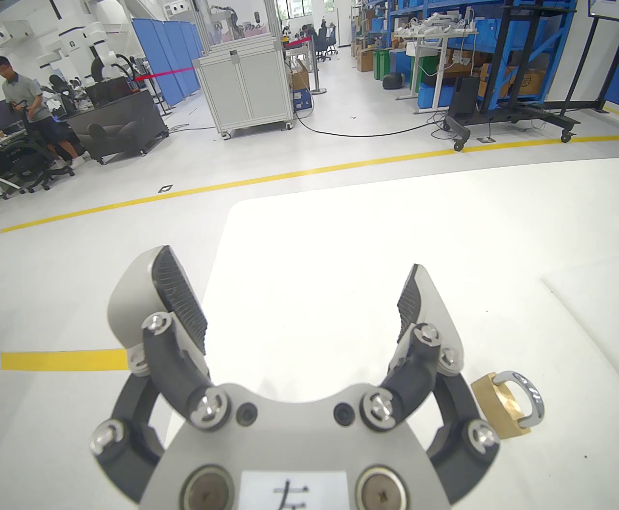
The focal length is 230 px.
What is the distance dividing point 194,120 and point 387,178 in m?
3.593

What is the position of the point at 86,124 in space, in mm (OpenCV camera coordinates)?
(-2643, -1612, 2642)

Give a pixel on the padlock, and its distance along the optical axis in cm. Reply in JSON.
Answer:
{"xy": [500, 408], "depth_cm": 16.1}

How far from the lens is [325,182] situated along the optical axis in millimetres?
1829

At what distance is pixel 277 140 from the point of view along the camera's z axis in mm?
2591

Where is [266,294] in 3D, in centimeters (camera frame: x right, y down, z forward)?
(-4.5, 5.0, 29.7)

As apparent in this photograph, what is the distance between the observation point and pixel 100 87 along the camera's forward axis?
2.520m

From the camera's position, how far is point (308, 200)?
424 mm

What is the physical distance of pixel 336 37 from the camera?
6178 mm

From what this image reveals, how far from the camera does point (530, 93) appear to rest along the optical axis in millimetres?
2177

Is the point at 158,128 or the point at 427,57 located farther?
the point at 158,128

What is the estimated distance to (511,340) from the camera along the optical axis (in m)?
0.215

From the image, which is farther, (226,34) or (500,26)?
(226,34)

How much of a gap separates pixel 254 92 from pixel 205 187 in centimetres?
138.7

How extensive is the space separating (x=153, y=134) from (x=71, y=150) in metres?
1.451

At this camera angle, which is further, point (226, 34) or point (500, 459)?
point (226, 34)

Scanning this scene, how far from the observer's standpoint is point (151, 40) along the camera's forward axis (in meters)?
4.170

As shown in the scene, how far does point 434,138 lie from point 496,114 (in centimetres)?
56.7
